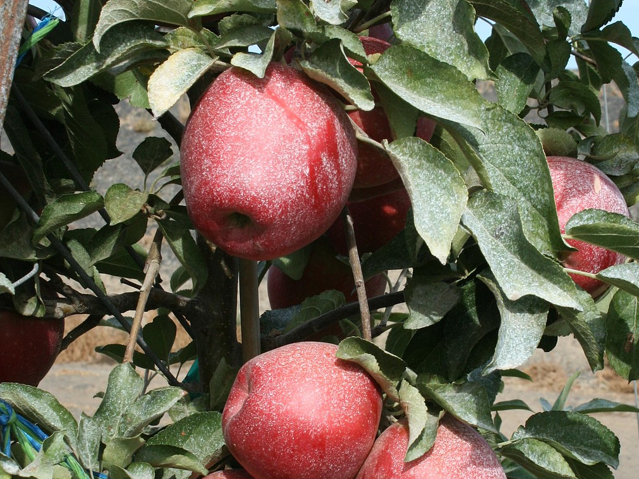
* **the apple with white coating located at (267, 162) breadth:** 85 millimeters
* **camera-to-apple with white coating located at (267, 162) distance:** 598 millimeters
